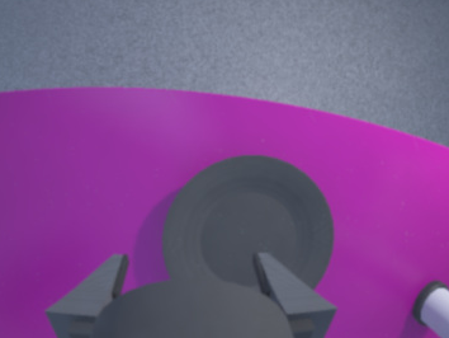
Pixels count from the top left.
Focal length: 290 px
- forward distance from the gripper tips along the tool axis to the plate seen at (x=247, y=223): 22.3 cm
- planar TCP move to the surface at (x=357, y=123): Right: 24.4 cm, up: 3.6 cm
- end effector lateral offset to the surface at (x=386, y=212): Right: 30.8 cm
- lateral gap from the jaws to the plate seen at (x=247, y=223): Right: 8.1 cm
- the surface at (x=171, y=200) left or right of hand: Left
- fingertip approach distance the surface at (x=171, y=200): 24.2 cm
